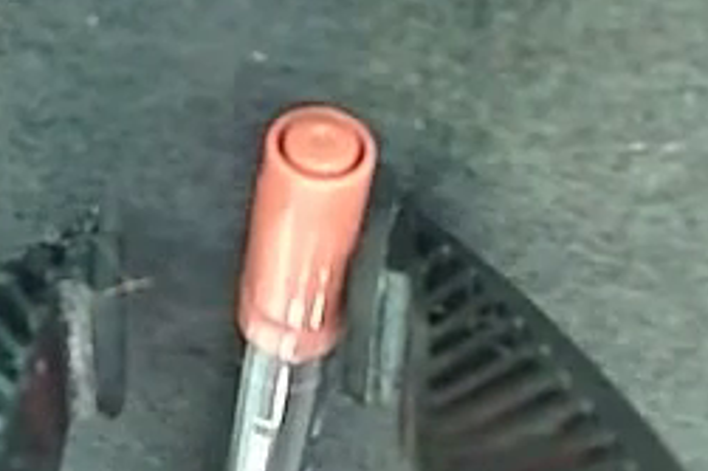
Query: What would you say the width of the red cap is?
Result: 1.1 cm
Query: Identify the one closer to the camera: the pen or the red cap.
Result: The red cap
